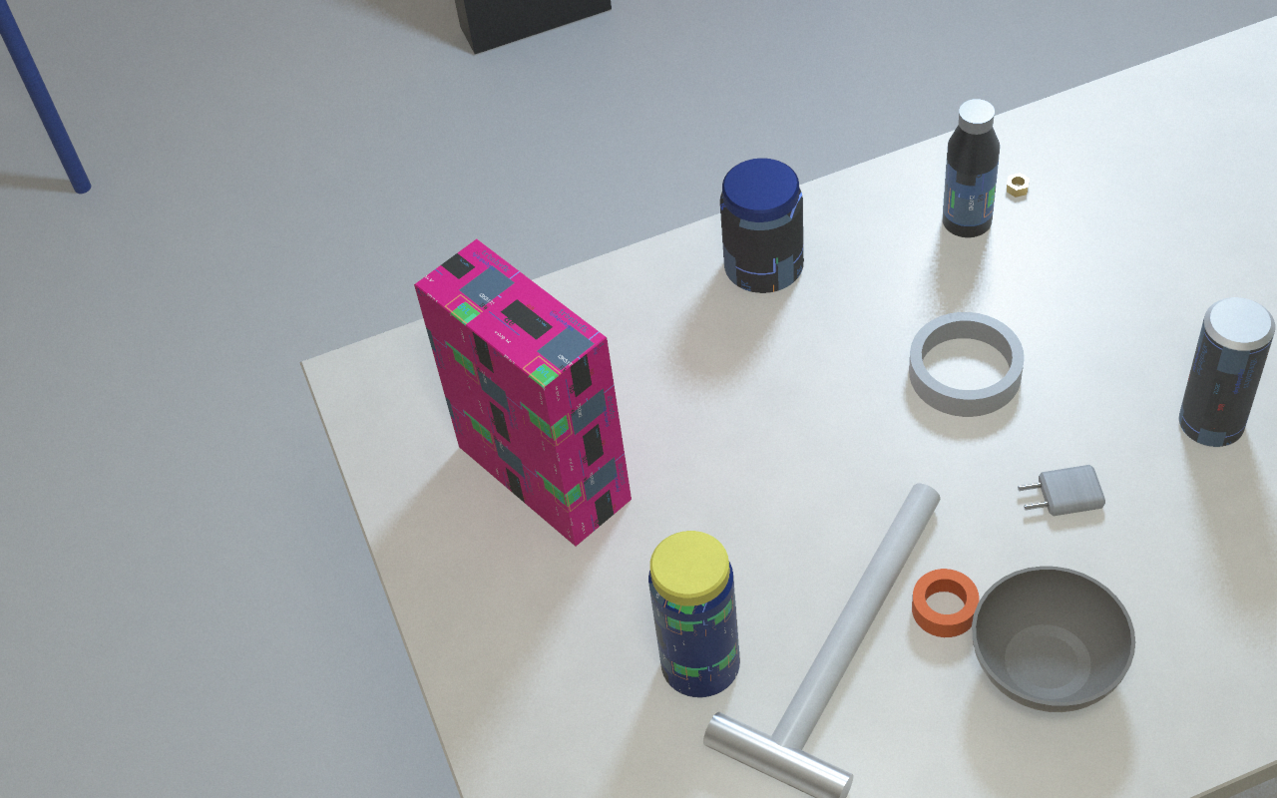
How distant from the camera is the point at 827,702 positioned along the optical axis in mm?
1336

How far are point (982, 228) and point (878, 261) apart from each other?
9.9 centimetres

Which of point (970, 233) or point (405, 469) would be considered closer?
point (405, 469)

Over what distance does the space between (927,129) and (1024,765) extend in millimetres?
1684

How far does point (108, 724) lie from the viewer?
7.535 feet

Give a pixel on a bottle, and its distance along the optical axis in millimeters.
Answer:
(971,172), 1561 millimeters

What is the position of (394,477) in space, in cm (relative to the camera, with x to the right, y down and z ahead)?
(-20.7, 6.6, 151.5)

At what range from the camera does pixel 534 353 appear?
1309 mm

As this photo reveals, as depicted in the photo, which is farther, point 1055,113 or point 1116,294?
point 1055,113

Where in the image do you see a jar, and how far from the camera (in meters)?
(762,225), 1.533 meters

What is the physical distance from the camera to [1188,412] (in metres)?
1.450

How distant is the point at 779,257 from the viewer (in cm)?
156.6

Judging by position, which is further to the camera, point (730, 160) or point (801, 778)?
point (730, 160)

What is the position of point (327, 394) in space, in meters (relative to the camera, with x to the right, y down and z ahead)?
(-0.274, -0.004, 1.577)

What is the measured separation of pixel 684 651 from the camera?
1304 millimetres

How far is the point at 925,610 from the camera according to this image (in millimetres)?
1372

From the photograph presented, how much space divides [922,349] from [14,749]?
54.29 inches

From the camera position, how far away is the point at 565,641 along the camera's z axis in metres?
1.403

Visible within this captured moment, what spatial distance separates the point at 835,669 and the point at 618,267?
0.471m
